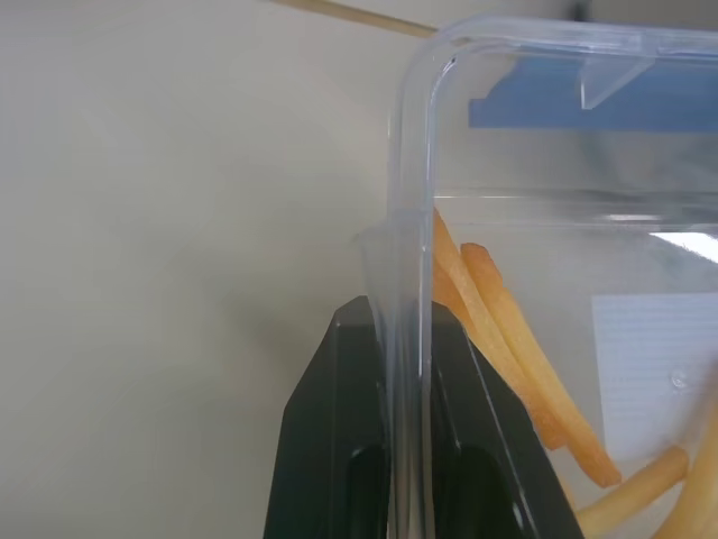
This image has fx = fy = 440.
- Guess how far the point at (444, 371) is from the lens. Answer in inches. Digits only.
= 2.7
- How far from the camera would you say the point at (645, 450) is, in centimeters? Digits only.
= 12.1
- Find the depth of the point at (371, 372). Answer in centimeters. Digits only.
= 6.8
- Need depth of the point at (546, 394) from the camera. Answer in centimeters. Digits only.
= 10.5
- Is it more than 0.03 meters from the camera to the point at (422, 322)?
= yes
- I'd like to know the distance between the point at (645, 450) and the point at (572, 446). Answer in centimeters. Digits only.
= 3.4
